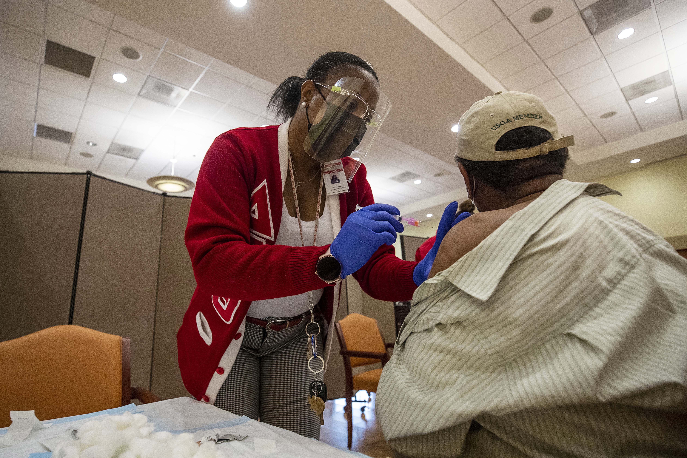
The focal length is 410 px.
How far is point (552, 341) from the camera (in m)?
0.552
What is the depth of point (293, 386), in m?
0.949
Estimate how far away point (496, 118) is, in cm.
74.5
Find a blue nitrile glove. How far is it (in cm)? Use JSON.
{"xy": [440, 237], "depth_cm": 84.6}
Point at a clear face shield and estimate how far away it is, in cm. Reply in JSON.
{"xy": [347, 123], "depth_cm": 98.3}
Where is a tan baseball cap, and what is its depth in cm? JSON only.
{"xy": [503, 121], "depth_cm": 73.7}
